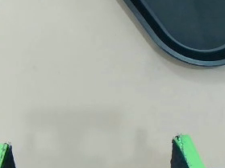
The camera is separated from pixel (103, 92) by 25 cm.
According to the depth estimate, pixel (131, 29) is 25 cm from the camera.
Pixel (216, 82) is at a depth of 25 cm.
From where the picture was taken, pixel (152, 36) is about 24 cm away.
